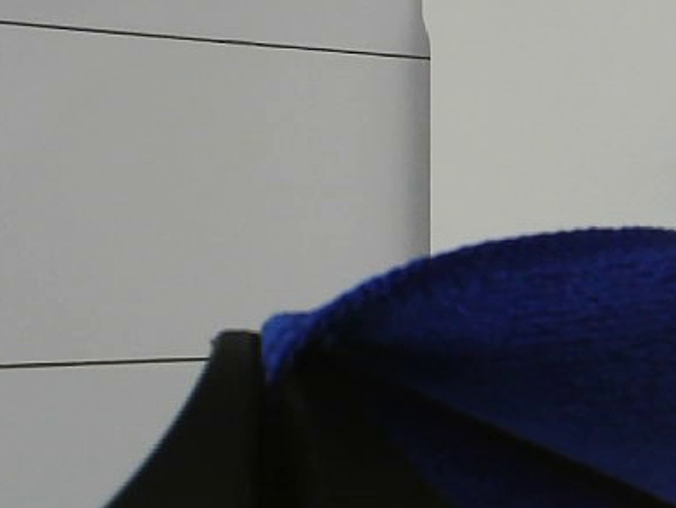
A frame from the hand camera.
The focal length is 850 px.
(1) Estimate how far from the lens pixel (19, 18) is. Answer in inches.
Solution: Estimated at 37in.
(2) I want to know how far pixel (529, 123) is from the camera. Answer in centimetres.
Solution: About 95cm.
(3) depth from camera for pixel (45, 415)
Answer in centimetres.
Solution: Roughly 94cm.
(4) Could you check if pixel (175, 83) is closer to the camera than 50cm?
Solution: no
